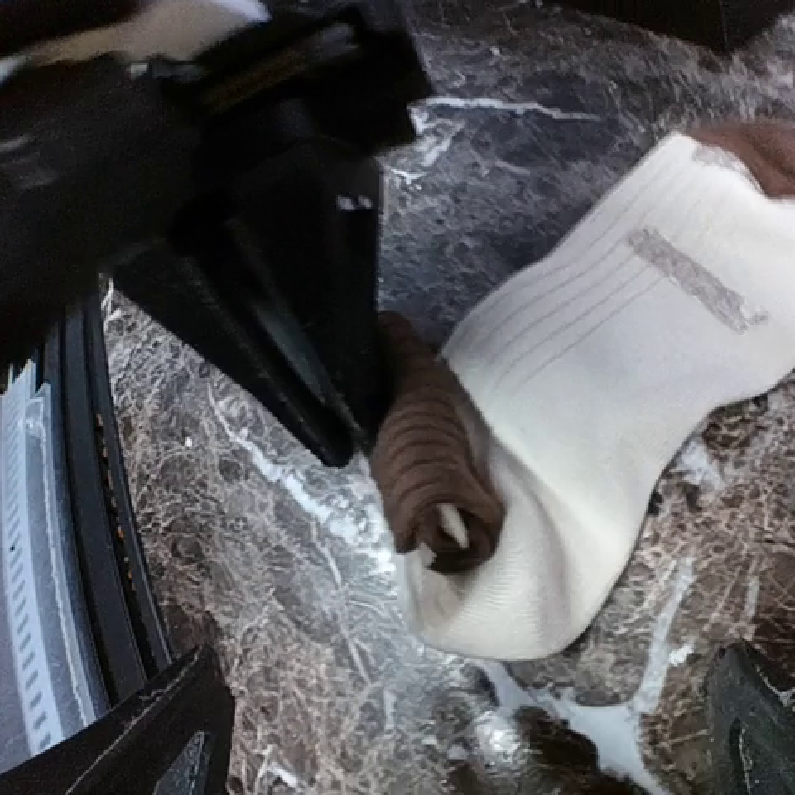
Query: Which edge of the image, right or left, should be trimmed inward to remove the cream sock at [706, 274] while keeping the brown cuff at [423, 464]?
[A] right [B] left
Result: A
Query: Filling the blank in 'the cream sock at [706, 274] is to the ___ of the brown cuff', which word makes it true, right or left?
[A] left [B] right
Result: B
Query: If this photo were flipped upside down, would the cream sock at [706, 274] appear below the brown cuff?
[A] no [B] yes
Result: B
